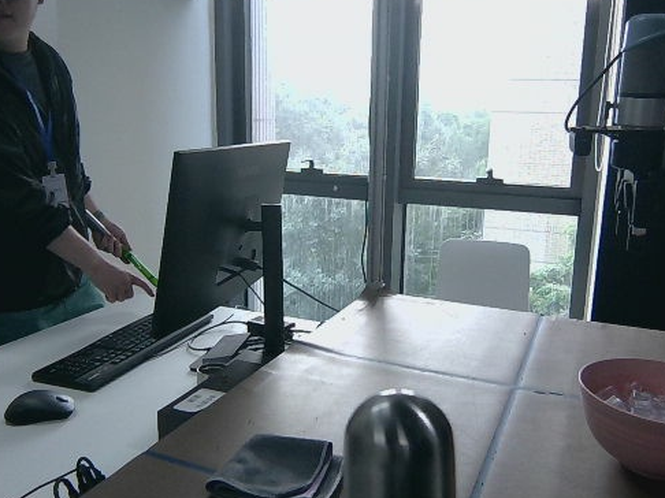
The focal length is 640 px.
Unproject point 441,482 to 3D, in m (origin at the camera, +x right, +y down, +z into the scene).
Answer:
(0.024, 0.052, 0.142)

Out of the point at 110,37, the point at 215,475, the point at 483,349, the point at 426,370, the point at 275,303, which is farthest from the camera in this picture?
the point at 110,37

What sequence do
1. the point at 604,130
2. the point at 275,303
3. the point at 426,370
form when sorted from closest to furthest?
1. the point at 604,130
2. the point at 426,370
3. the point at 275,303

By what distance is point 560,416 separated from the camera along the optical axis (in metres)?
0.91

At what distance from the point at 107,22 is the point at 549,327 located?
6.311 feet

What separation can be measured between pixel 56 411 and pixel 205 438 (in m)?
0.40

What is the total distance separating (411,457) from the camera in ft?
0.46

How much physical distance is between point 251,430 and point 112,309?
0.95 metres

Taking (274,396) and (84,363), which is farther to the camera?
(84,363)

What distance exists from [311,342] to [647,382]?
57.6 cm

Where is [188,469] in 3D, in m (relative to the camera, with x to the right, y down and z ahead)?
(-0.172, 0.264, 0.767)

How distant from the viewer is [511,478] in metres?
0.75

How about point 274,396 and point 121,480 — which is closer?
point 121,480

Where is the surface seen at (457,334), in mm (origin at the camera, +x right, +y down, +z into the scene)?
(245, 167, 1237)

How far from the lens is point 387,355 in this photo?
113.0 cm

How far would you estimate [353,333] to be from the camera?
4.070 feet

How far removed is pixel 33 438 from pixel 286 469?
0.52m

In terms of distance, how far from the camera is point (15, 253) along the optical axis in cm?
148.0

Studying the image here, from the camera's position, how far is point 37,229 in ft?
4.68

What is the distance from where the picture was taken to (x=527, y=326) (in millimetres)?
1286

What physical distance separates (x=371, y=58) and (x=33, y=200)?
806 millimetres

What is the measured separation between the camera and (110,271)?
148.4 centimetres
